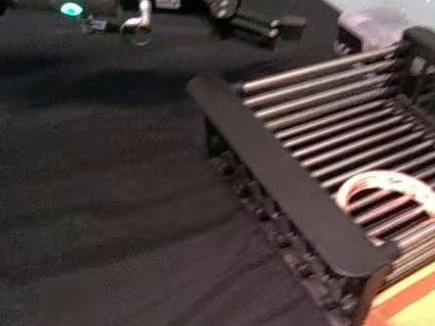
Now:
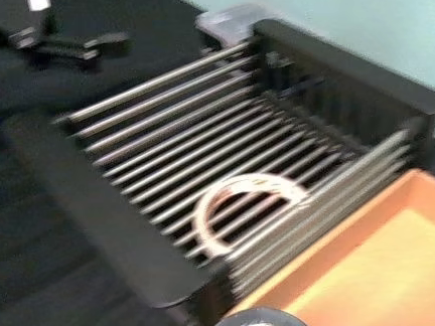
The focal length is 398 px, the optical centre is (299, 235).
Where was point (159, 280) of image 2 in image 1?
[342, 252]
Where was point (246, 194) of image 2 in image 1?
[380, 190]
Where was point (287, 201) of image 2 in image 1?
[418, 204]
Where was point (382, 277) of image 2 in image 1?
out of view
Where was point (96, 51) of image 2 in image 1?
[276, 31]
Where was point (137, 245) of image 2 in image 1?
[319, 216]
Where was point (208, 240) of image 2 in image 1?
hidden
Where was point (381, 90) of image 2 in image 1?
out of view
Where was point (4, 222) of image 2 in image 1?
[155, 172]
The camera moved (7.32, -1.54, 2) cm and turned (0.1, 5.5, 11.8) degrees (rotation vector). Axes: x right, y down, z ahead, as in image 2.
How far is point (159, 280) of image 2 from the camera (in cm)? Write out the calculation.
In image 1: (342, 252)
Lens distortion: small
Without the rotation = (342, 252) rotated by (-0.1, -5.5, -11.8) degrees = (307, 247)
Parallax in x = 307 - 159 = 148 px
Pixels from centre = 307 - 299 = 8 px
Depth = (focal length * move right - pixels from centre * move ahead) / parallax = (398 * 7.32 - 8 * 2) / 148 = (2913.36 - 16) / 148 = 2897.36 / 148 = 19.6 cm
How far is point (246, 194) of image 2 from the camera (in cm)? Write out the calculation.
In image 1: (380, 190)
Lens distortion: small
Without the rotation = (380, 190) rotated by (-0.1, -5.5, -11.8) degrees = (330, 180)
Parallax in x = 330 - 246 = 84 px
Pixels from centre = 330 - 299 = 31 px
Depth = (focal length * move right - pixels from centre * move ahead) / parallax = (398 * 7.32 - 31 * 2) / 84 = (2913.36 - 62) / 84 = 2851.36 / 84 = 33.9 cm
